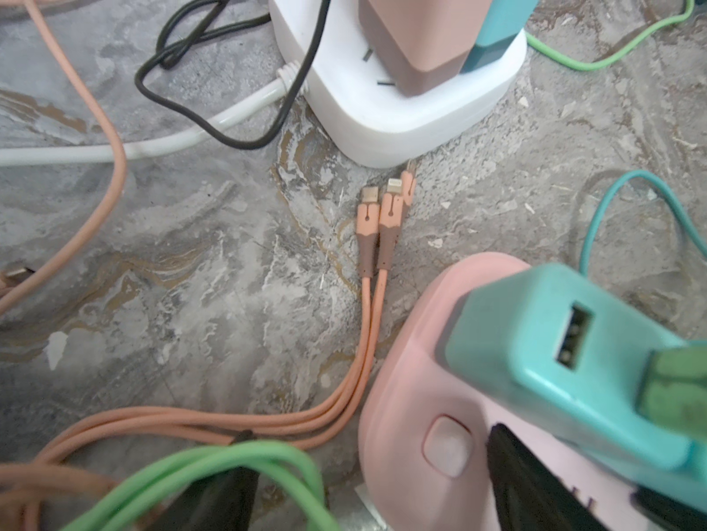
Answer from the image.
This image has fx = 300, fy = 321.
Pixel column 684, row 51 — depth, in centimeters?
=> ~17.9 centimeters
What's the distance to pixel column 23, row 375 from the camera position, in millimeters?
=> ~117 millimeters
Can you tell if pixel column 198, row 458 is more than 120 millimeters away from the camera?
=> No
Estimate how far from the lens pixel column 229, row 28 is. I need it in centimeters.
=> ~14.4 centimeters
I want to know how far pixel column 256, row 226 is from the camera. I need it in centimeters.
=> ~13.4 centimeters
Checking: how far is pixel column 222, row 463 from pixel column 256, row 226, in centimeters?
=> ~8.6 centimeters
